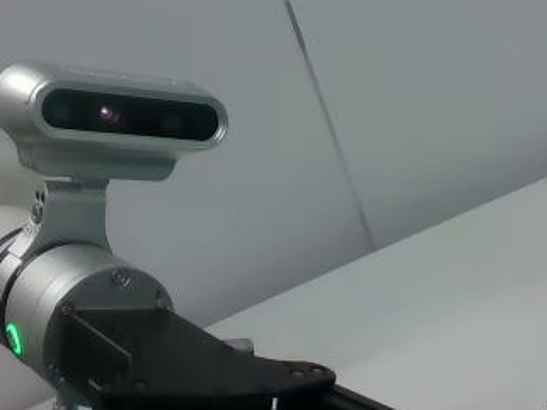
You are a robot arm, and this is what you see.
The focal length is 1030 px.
pixel (346, 85) vs pixel (467, 407) closest: pixel (467, 407)
dist pixel (530, 170) to pixel (283, 138) (centimetres): 24.1
pixel (353, 273) depth (from camera) (centimetres): 90.4
depth reading for pixel (82, 240) (centimetres): 49.1
camera-to-pixel (447, 165) distance (centimetres): 98.0
pixel (283, 138) z-depth (centimetres): 96.3
